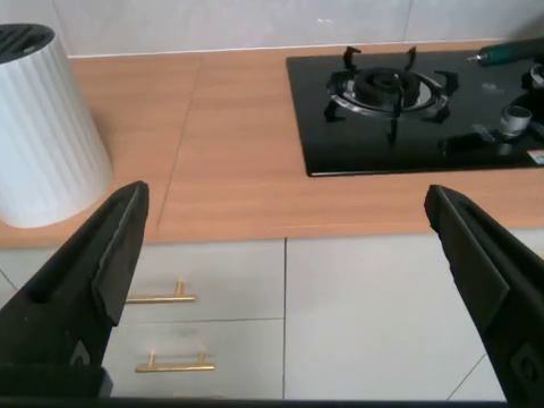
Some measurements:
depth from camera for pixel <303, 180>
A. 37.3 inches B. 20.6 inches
B
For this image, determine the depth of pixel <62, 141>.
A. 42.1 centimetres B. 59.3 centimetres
A
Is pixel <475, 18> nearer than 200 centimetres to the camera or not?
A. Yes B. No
A
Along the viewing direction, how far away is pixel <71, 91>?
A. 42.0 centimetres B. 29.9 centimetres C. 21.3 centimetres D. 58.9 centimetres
A
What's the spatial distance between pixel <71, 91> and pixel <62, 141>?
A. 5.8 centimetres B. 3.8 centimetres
A
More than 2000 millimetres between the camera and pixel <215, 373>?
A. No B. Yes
A
